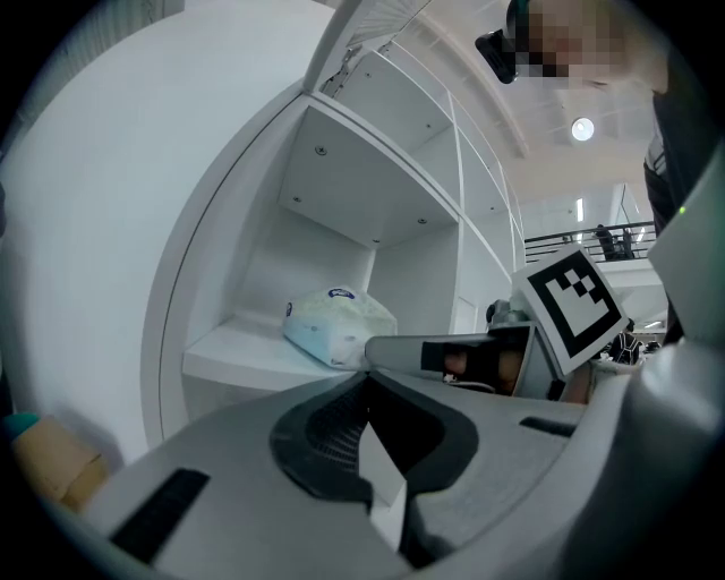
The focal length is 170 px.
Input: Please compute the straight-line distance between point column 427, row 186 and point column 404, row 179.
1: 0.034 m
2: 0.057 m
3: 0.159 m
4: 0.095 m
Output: 1
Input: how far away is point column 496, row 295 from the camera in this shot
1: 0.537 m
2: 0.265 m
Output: 1
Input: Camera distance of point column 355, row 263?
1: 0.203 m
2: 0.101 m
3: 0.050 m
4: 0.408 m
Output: 4
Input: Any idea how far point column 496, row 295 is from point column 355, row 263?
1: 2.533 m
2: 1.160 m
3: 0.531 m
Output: 3
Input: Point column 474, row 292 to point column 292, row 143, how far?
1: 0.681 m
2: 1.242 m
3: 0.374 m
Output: 1
